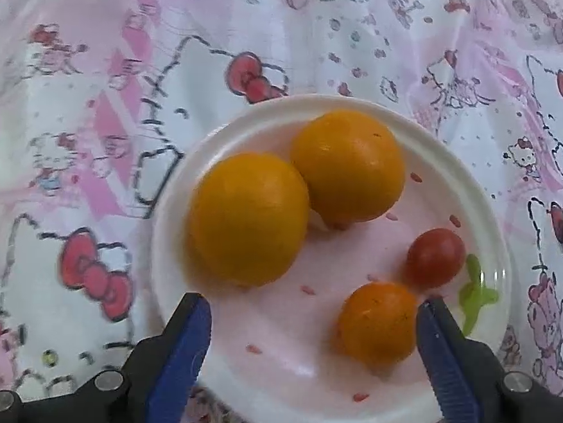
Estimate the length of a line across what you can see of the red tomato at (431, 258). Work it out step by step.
Physical span ≈ 3.2 cm
Edge pixels: (410, 245), (457, 275)
Apparent span = √((457 - 410)² + (275 - 245)²) = 56 px
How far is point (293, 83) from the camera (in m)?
0.26
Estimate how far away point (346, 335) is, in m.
0.18
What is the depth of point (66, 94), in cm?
19.5
